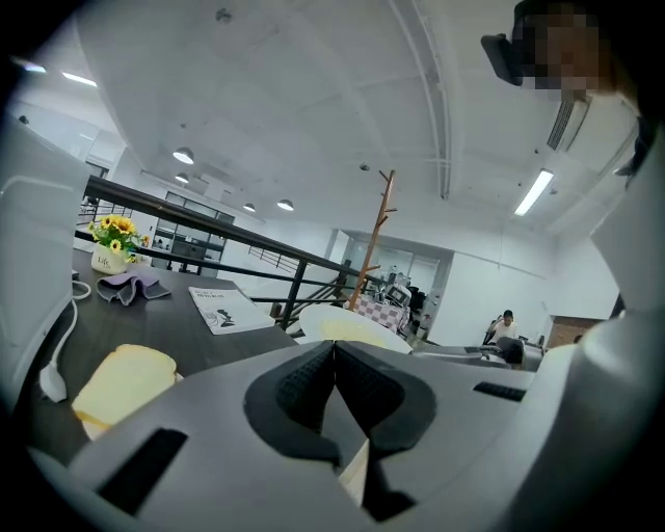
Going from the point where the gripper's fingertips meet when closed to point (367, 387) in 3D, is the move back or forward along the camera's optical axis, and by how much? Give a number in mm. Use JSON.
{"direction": "back", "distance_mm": 37}

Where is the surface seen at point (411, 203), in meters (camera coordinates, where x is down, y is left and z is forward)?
(-1.604, -2.019, 3.559)

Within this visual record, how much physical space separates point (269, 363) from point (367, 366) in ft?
0.17

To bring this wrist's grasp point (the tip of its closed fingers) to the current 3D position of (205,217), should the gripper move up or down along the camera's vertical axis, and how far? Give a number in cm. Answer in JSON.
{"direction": "up", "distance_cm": 29.1}

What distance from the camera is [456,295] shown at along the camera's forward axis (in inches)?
111.03

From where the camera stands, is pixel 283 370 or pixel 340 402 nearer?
pixel 283 370

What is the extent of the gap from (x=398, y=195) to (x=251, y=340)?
4.43 meters

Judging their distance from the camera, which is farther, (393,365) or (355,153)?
(355,153)

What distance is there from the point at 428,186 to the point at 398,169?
86.9cm

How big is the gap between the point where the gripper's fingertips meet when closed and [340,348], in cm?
1.3

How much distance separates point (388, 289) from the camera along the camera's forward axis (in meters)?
2.01

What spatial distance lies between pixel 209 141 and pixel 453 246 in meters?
6.56

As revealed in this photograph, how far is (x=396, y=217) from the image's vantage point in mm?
3716

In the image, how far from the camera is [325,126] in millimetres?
2447

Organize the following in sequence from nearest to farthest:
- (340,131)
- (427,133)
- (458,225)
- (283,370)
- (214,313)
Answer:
(283,370) < (214,313) < (427,133) < (340,131) < (458,225)

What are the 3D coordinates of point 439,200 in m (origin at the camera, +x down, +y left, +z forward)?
(-1.628, -2.612, 3.236)

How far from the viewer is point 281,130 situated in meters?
2.65

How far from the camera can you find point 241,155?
3470 millimetres

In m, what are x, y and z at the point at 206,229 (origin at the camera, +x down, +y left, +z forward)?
(-0.185, 0.618, 0.644)

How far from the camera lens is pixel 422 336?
3145 mm

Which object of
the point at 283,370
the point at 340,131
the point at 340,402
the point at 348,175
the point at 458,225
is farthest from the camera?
the point at 348,175

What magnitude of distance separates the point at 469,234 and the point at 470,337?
224.4 centimetres

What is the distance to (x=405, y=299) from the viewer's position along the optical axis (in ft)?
6.18

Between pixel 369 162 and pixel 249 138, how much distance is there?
2901 millimetres

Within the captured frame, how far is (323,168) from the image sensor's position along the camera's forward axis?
3.75 metres

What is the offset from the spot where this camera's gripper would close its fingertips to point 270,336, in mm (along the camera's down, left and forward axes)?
(135, 173, 279)

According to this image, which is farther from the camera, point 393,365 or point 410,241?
point 410,241
